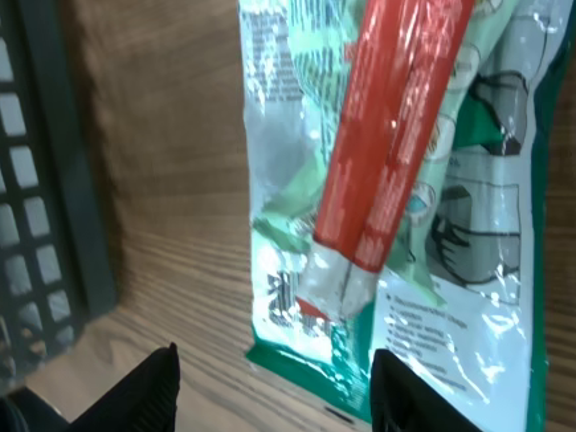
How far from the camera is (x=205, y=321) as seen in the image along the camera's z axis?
11.42 inches

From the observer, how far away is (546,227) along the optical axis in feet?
0.479

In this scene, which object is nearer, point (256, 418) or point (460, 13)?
point (460, 13)

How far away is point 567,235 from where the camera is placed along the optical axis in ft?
0.469

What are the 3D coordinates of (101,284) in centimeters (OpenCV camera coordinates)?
(-15.3, 5.6, 34.7)

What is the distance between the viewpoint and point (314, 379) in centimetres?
21.2

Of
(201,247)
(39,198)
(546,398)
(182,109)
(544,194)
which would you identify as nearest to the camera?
(544,194)

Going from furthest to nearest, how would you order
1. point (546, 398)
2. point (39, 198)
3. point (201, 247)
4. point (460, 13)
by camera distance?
1. point (39, 198)
2. point (201, 247)
3. point (546, 398)
4. point (460, 13)

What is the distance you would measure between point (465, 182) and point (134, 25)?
8.62 inches

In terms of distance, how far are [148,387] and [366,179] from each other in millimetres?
78

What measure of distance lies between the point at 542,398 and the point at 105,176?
303 mm

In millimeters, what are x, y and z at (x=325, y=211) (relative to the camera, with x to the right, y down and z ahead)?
(11, -1, 132)

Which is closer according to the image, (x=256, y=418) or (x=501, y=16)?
(x=501, y=16)

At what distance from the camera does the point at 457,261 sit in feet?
0.486

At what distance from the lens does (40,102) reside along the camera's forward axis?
297 millimetres

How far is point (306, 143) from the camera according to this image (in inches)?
7.15

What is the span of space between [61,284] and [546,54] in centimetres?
32.7

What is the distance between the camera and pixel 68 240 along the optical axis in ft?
1.050

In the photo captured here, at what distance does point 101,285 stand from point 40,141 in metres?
0.123

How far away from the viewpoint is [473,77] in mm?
117

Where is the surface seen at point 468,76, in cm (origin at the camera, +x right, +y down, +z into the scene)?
(4.8, -3.7, 11.5)

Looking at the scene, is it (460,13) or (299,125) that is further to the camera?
(299,125)

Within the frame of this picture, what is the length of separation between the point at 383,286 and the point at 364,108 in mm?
85
